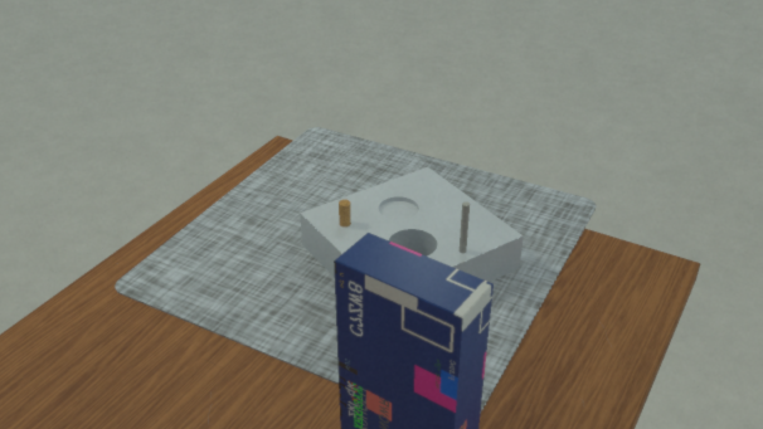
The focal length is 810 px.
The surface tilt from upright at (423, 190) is 90°.
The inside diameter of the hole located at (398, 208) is 48 mm.
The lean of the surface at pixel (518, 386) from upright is 90°.
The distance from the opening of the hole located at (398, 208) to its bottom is 6 mm.
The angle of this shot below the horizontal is 35°.
